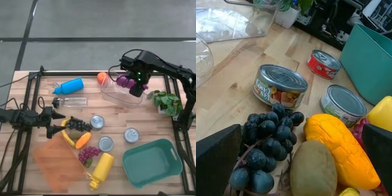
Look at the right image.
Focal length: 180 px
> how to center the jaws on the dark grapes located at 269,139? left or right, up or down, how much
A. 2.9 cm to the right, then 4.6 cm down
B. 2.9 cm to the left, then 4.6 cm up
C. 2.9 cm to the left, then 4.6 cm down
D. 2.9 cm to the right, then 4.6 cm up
C
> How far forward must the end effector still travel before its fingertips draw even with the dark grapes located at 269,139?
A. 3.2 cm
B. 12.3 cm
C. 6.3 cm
C
